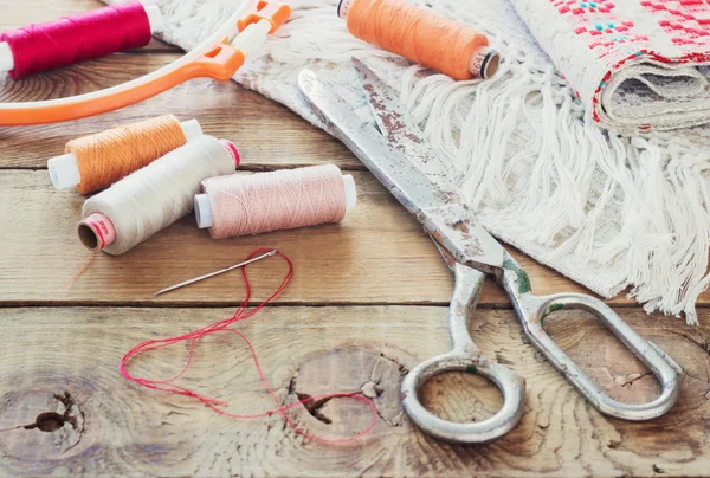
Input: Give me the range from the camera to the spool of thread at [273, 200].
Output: Roughly 50.9 cm.
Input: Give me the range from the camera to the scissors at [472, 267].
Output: Roughly 48.6 cm.
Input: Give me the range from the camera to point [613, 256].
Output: Roughly 50.6 cm.
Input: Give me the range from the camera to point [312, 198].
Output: Roughly 51.2 cm.
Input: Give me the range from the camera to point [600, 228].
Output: Roughly 52.3 cm.
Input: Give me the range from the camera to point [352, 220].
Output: Roughly 52.6 cm.
